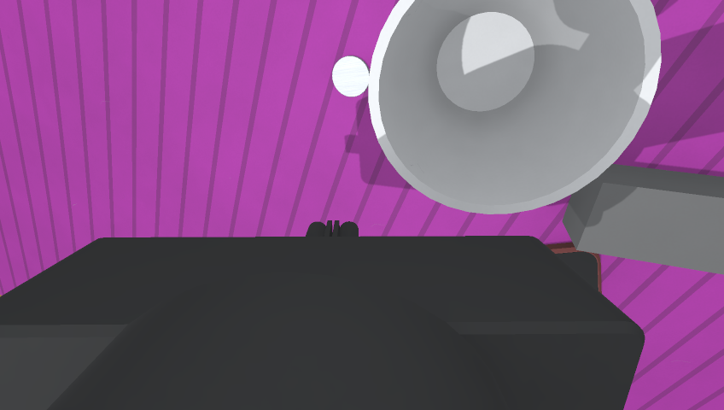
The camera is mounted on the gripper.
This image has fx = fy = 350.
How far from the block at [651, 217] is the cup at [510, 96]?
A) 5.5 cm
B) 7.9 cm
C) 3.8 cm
B) 7.9 cm
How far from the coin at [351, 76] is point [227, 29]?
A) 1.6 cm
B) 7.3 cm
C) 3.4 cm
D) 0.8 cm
B) 7.3 cm
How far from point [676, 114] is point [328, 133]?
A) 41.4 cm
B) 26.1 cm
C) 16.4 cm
C) 16.4 cm
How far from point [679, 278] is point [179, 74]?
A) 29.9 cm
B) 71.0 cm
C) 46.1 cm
A) 29.9 cm
